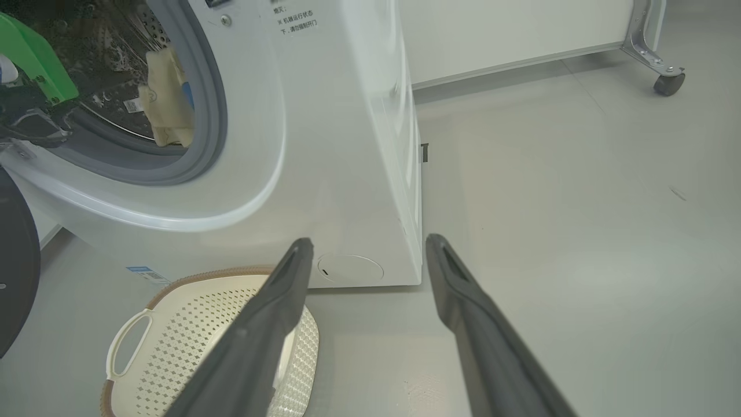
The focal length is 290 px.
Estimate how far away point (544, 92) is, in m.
0.79
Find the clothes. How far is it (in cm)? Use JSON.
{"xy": [168, 98], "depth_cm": 37.6}
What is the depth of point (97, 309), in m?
0.70
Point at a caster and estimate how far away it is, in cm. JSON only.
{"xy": [668, 81], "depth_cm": 63.6}
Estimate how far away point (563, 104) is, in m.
0.74
